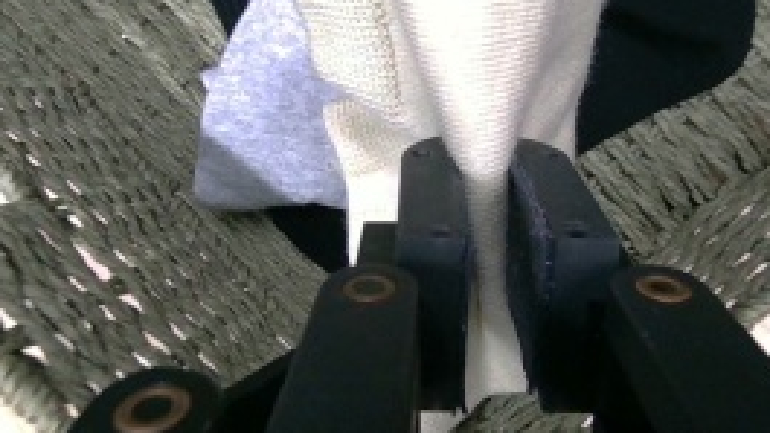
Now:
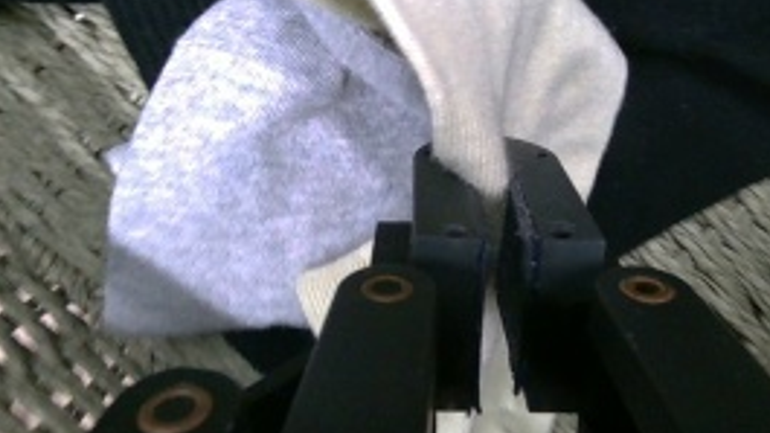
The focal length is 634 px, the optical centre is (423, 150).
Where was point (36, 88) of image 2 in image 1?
[142, 37]
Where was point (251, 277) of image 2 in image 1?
[299, 162]
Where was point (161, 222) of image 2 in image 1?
[239, 119]
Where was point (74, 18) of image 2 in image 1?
out of view
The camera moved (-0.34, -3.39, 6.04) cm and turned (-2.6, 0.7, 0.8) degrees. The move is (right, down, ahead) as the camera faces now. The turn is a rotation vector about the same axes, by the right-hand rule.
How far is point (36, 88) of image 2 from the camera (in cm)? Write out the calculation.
In image 1: (142, 37)
Lens distortion: small
Corrected for the turn = (142, 37) rotated by (2.6, -0.7, -0.8) degrees = (128, 10)
Shift in x = 128 − 36 = 92 px
Pixels from centre = 128 − 423 = -295 px
Depth = (focal length × move right − pixels from centre × move ahead) / shift = (634 × (-0.34) − (-295) × 6.04) / 92 = (-215.56 − (-1781.8)) / 92 = 1566.24 / 92 = 17.0 cm
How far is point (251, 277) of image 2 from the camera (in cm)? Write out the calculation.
In image 1: (299, 162)
Lens distortion: small
Corrected for the turn = (299, 162) rotated by (2.6, -0.7, -0.8) degrees = (291, 135)
Shift in y = 135 − 277 = -142 px
Pixels from centre = 135 − 150 = -15 px
Depth = (focal length × move down − pixels from centre × move ahead) / shift = (634 × (-3.39) − (-15) × 6.04) / (-142) = (-2149.26 − (-90.6)) / (-142) = -2058.66 / (-142) = 14.5 cm
